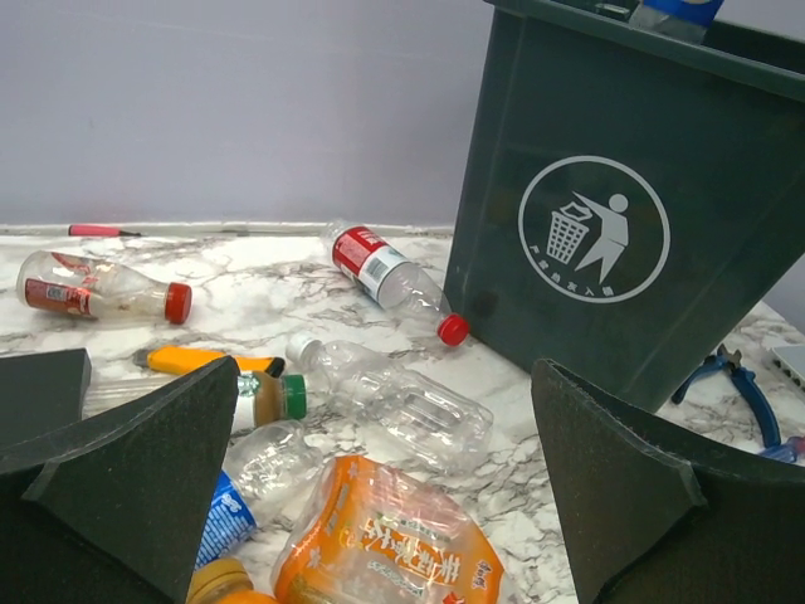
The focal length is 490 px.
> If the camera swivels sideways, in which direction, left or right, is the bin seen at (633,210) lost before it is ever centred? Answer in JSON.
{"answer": "left"}
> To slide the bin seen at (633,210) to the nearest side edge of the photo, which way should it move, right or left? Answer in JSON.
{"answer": "right"}
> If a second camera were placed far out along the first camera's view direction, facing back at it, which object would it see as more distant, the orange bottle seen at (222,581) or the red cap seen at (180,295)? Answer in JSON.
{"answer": "the orange bottle"}
